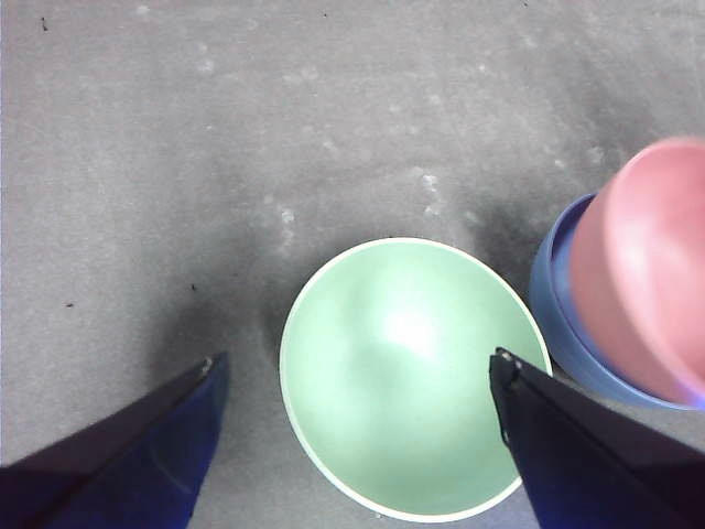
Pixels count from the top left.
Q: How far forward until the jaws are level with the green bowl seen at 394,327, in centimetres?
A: 18.7 cm
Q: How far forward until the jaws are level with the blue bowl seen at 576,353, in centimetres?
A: 13.7 cm
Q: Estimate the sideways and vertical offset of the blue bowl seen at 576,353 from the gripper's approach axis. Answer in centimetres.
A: 12.3 cm right and 7.6 cm down
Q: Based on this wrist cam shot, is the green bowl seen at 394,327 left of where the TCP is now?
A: no
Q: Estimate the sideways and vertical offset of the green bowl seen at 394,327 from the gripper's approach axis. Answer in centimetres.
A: 2.3 cm right and 8.6 cm down
